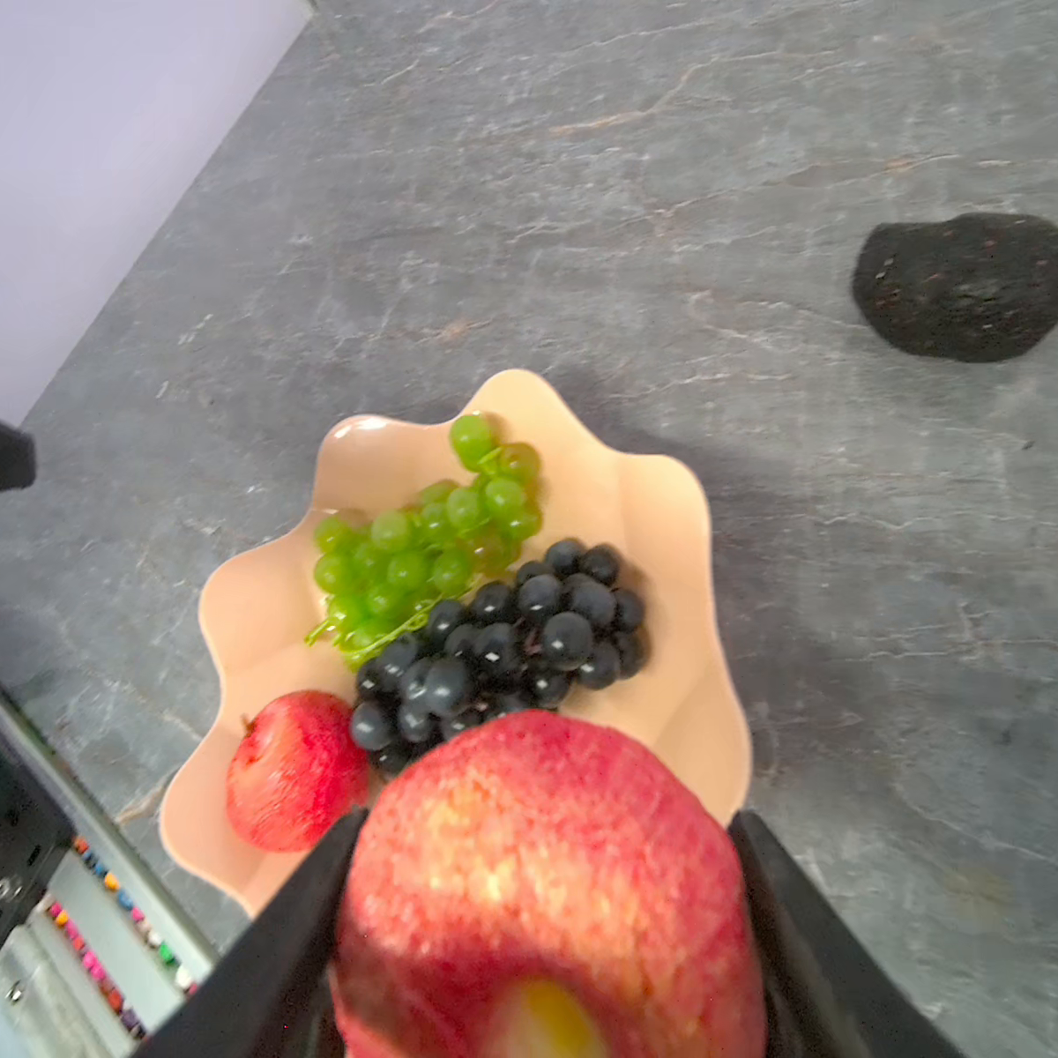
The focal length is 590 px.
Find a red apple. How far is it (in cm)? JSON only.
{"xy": [544, 920], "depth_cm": 6.6}
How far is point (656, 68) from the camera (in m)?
0.425
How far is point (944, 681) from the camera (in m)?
0.230
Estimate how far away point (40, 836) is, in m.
0.348
